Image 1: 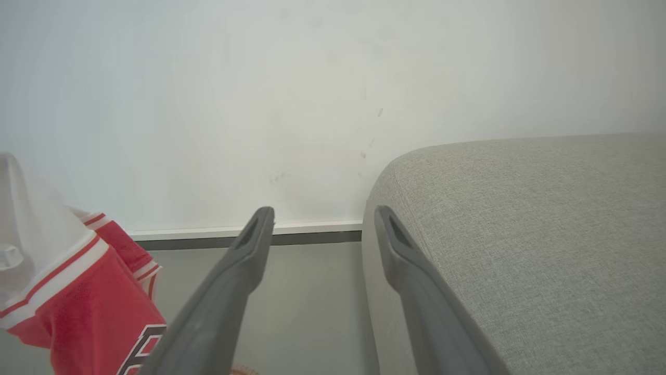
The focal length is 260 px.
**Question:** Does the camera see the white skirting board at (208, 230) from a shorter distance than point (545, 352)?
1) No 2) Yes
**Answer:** 1

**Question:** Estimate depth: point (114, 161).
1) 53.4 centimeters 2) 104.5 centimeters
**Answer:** 1

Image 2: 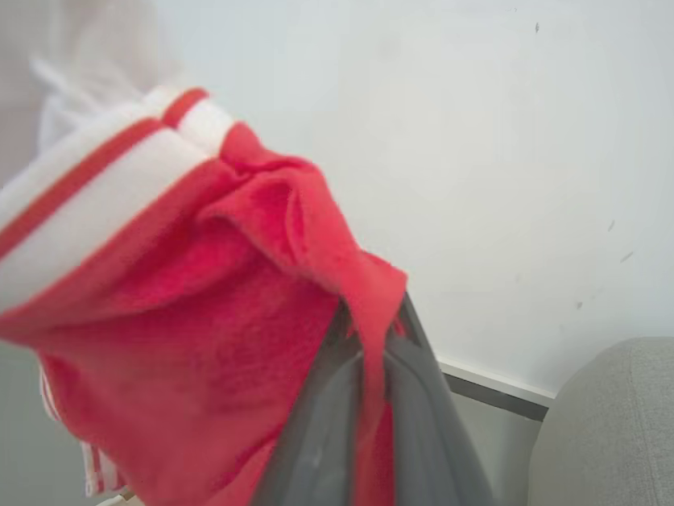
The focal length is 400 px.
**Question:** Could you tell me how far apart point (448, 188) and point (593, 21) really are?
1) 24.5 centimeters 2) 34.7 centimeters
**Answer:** 1

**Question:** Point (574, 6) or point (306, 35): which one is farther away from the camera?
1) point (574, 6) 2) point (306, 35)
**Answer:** 2

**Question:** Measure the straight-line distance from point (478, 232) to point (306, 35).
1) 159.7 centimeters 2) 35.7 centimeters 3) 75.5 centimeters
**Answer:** 2

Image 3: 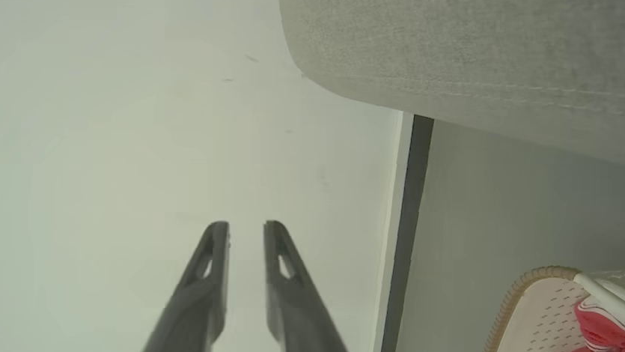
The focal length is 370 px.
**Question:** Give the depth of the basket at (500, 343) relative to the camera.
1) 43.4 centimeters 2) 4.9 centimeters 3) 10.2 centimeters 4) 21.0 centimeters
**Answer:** 1

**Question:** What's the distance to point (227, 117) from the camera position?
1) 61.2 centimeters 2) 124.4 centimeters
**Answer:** 1

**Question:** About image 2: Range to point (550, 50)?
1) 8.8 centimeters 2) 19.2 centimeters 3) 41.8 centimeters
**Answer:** 3

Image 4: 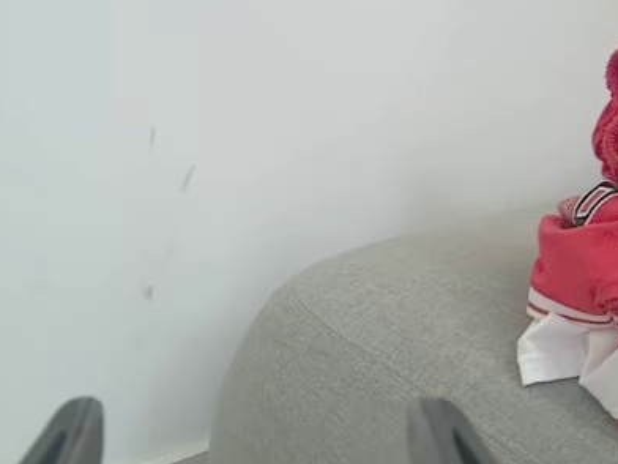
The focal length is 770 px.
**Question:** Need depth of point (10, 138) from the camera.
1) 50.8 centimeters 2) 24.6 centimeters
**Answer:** 1

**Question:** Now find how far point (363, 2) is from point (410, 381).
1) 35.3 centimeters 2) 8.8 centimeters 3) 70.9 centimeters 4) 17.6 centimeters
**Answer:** 1

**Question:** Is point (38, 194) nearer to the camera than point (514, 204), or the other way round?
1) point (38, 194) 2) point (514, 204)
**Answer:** 1

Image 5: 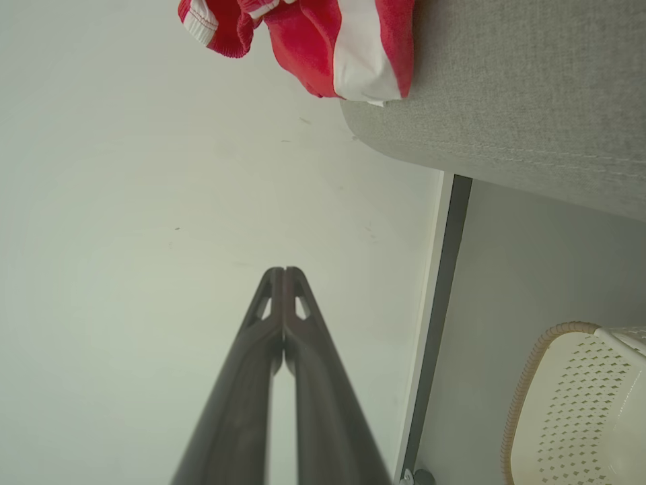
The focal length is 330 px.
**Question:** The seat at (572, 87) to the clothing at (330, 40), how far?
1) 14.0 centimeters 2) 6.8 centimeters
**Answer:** 1

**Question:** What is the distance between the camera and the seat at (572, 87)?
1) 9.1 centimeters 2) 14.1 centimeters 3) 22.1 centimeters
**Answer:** 2

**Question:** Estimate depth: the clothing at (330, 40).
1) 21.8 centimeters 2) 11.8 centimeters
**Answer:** 1

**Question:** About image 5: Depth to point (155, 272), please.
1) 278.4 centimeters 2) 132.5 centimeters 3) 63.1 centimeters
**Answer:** 3

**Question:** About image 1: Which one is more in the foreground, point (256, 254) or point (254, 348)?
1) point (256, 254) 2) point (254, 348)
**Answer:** 1

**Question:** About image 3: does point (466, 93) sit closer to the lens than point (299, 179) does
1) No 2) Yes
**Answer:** 2

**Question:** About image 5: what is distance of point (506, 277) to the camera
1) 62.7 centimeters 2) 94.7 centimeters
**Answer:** 1

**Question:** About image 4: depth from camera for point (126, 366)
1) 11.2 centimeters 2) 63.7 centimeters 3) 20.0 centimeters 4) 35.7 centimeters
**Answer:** 2

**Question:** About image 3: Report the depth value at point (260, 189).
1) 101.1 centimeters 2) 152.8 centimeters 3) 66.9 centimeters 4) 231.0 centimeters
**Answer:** 3

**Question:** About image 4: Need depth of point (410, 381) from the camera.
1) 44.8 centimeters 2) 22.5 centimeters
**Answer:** 1

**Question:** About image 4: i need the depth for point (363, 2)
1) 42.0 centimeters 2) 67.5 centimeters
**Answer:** 2

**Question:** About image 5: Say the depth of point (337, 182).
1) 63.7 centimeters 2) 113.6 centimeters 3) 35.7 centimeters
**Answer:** 1

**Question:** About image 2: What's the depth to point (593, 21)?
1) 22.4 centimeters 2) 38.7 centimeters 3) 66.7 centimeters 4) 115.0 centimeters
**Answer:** 2

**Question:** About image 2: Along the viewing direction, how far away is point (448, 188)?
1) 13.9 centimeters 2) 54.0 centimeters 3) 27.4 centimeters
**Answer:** 2

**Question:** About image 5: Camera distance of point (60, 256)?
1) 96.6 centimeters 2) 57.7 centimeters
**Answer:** 2

